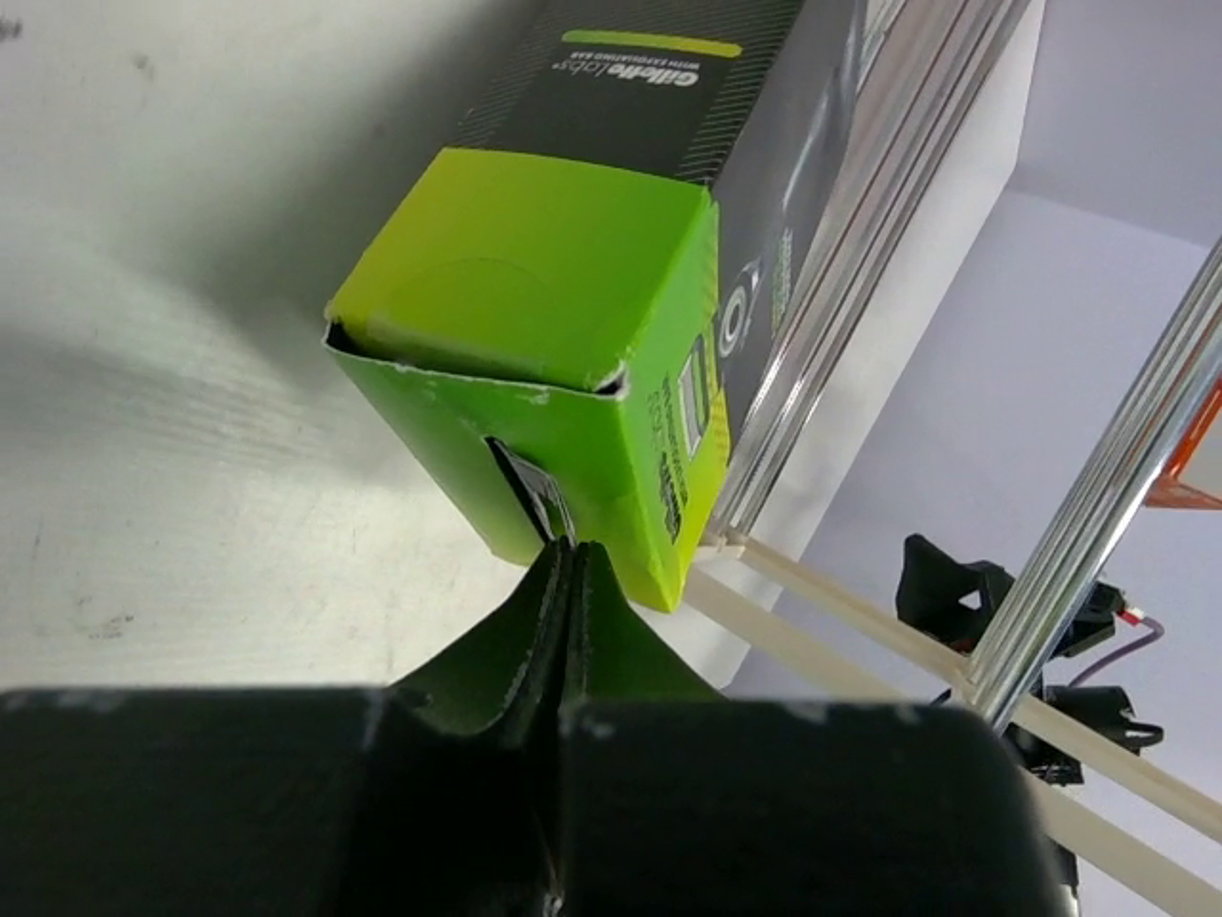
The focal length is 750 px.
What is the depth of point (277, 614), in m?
0.221
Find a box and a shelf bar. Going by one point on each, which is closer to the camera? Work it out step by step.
Box: at (562, 316), depth ~ 12.2 cm
Shelf bar: at (1177, 381), depth ~ 27.1 cm
Depths: 12.2 < 27.1
Answer: box
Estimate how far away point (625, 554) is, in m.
0.166
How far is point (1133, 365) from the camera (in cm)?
84.3
